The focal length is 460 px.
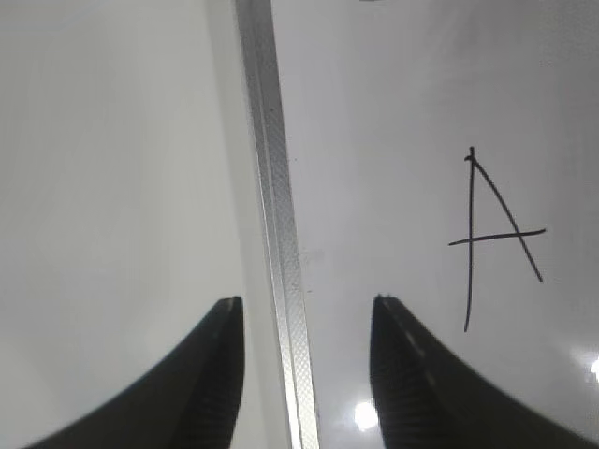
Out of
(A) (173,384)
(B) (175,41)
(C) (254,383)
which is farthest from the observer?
(C) (254,383)

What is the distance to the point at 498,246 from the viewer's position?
288 millimetres

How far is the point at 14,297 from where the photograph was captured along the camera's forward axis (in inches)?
10.61

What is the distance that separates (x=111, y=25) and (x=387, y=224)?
18.9 centimetres

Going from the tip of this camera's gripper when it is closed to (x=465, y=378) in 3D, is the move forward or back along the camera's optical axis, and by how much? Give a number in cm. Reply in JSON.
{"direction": "back", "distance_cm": 3.9}

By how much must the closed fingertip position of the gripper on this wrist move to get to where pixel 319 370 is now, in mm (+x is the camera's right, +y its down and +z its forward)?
(10, 68, 174)

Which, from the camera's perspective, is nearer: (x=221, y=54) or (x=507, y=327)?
(x=221, y=54)

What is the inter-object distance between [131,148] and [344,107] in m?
0.122

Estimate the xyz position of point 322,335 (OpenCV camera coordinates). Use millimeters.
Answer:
(14, 79, 289)

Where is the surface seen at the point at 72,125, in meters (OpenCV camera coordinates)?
(-0.124, -0.046, 0.254)

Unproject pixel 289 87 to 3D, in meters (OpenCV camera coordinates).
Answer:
(-0.006, -0.068, 0.258)

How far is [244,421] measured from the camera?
0.297 metres

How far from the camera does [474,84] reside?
26.6 cm

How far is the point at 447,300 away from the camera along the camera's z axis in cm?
29.2

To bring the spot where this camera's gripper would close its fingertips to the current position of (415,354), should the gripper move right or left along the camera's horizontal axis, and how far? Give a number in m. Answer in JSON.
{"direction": "right", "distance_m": 0.019}

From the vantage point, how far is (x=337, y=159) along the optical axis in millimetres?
269

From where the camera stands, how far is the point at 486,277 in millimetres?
291

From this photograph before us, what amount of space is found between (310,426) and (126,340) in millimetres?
129

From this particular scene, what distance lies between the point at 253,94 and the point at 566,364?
0.268m

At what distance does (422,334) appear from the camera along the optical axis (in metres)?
0.096

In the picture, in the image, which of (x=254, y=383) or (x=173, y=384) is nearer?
(x=173, y=384)

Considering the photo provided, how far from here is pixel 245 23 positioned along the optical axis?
9.80 inches

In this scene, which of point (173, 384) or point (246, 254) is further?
point (246, 254)

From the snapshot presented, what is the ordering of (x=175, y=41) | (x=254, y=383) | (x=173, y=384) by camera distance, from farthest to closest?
(x=254, y=383), (x=175, y=41), (x=173, y=384)

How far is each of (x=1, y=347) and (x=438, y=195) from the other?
0.902 feet

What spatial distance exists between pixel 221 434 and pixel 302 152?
19.0cm

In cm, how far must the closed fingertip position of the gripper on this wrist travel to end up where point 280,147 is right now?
16.1
